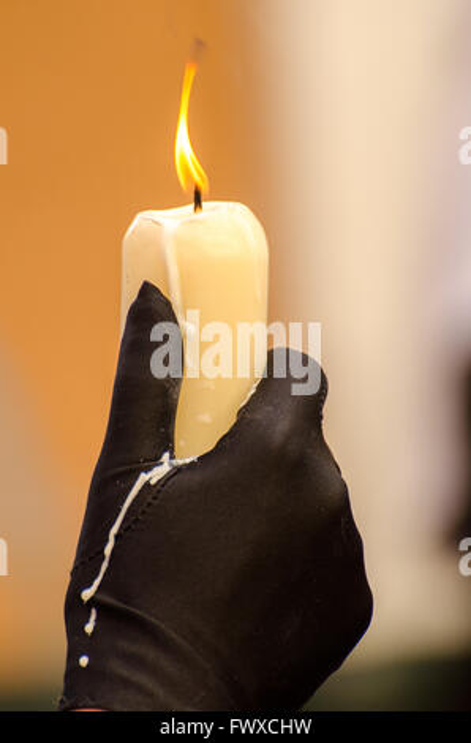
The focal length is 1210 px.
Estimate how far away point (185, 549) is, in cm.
40.1
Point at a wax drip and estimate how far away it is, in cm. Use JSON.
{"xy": [116, 527], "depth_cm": 40.8}
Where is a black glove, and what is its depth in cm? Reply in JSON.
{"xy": [212, 552], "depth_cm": 40.2}
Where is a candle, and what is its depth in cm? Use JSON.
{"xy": [204, 293], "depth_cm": 42.7}
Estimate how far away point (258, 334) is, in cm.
43.5
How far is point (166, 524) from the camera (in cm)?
40.4
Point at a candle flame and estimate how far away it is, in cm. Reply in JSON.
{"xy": [184, 143], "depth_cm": 46.1}
